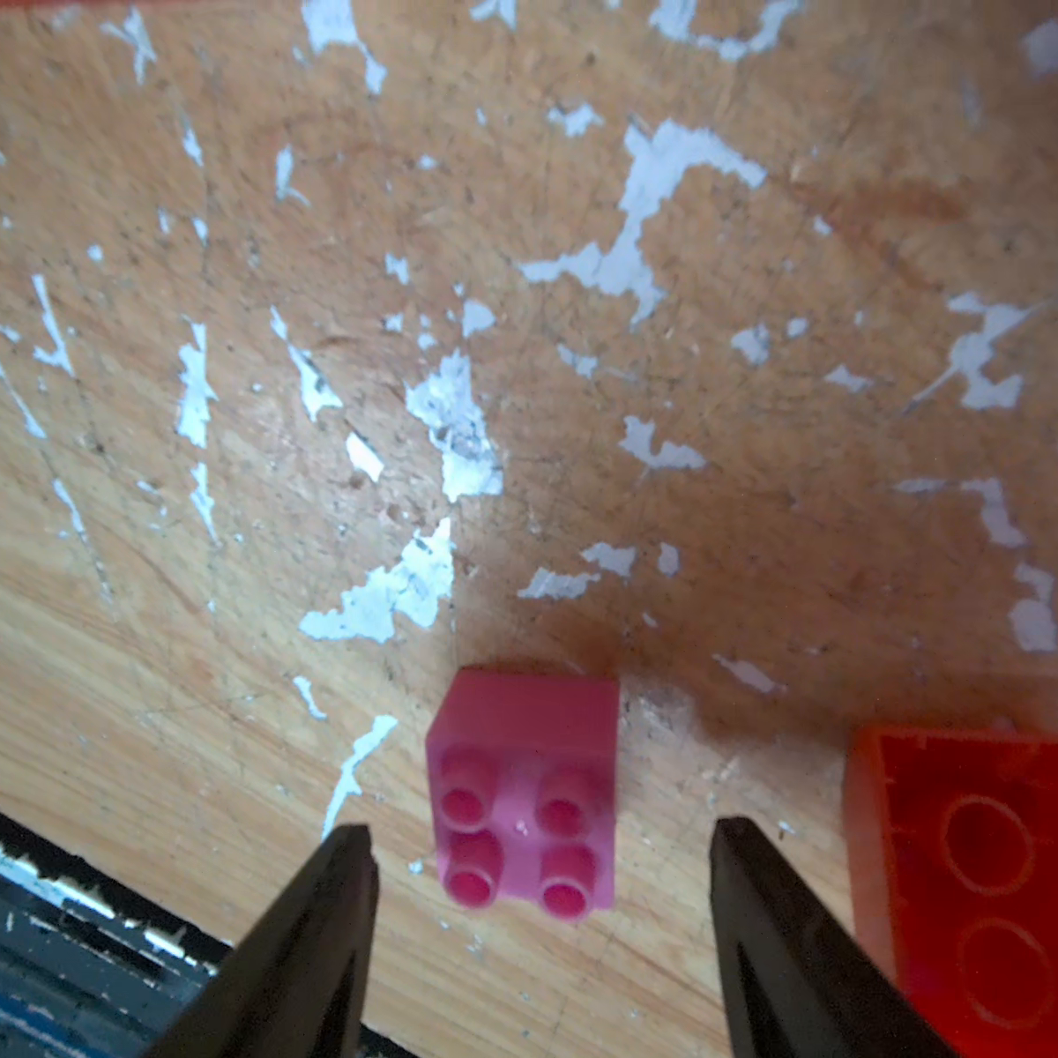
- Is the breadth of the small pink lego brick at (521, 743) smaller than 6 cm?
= yes
